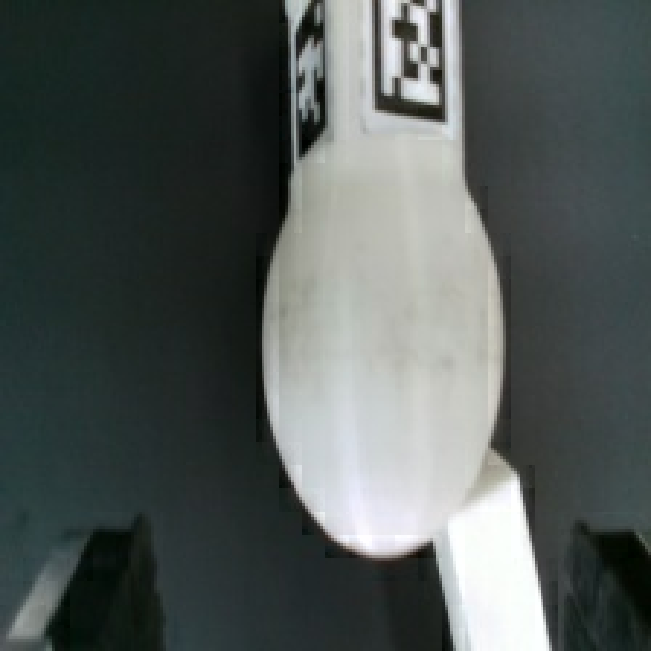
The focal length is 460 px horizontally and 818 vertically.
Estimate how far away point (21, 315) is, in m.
0.144
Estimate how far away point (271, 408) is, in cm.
10.7
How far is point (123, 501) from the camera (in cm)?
14.7
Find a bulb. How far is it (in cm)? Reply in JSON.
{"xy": [382, 338], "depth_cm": 9.0}
